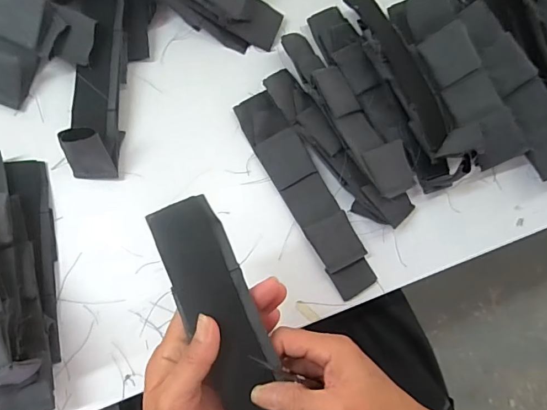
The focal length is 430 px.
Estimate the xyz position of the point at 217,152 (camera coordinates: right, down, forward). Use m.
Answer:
(-0.060, -0.052, 0.455)

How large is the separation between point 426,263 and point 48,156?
40.5cm

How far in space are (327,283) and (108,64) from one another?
308 millimetres

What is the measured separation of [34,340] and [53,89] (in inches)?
9.91

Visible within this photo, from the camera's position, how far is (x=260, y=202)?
0.449 m

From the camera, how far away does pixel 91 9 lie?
0.447 m

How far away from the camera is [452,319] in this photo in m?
1.247

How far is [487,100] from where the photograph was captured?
0.463 meters

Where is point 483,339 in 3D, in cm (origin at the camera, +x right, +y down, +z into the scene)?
(59.9, 39.2, 123.4)

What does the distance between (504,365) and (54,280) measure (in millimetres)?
1254

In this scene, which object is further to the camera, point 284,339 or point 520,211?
point 520,211

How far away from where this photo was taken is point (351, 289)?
43.5 cm

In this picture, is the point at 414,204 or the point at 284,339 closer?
the point at 284,339

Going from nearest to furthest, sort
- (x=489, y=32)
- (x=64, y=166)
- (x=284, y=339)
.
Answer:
(x=284, y=339)
(x=64, y=166)
(x=489, y=32)

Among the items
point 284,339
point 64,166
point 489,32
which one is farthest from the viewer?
point 489,32

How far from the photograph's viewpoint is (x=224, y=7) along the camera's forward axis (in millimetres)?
446

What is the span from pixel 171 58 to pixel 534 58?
1.266ft

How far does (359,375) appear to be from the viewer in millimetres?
263

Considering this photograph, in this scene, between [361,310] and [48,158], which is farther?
[361,310]

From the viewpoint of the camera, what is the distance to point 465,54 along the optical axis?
18.57 inches

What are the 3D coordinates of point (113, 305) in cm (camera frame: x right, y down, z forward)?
(-15.7, 9.9, 40.8)

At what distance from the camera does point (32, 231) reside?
1.308 ft

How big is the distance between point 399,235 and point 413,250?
2.1cm
